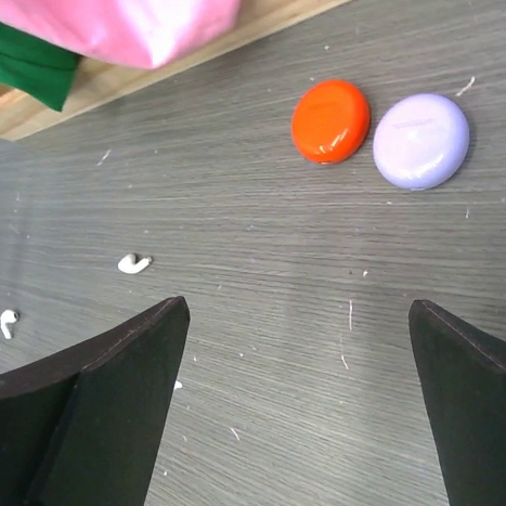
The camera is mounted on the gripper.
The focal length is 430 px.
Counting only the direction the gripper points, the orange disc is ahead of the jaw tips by 13.6 centimetres.
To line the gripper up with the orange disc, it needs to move 1.9 centimetres to the right.
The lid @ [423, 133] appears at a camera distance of 20.9 centimetres.
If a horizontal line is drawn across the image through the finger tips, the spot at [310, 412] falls below it.
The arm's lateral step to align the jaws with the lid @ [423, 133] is 6.1 centimetres to the right.
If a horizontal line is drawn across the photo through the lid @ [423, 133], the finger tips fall below it.
